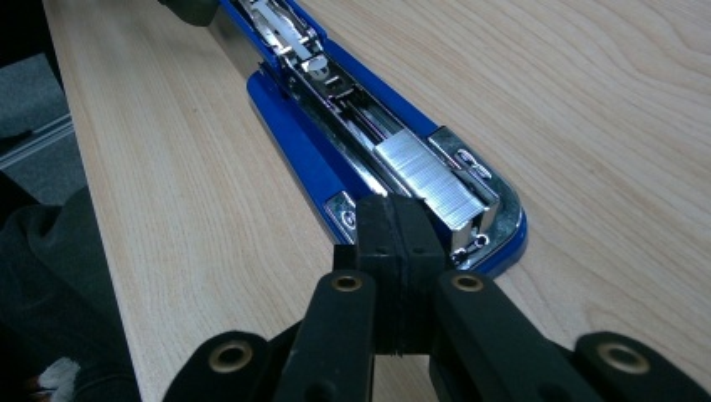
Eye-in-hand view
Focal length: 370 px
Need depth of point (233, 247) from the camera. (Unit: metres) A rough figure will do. Roughly 0.14 metres.
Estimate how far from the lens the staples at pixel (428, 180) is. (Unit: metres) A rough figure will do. I'd estimate 0.11 metres.
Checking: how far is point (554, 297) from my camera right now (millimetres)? Somewhere near 114 millimetres.
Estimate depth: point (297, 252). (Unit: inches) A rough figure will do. The camera is 5 inches from point (297, 252).
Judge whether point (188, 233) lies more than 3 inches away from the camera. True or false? true
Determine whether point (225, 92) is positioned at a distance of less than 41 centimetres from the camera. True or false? true
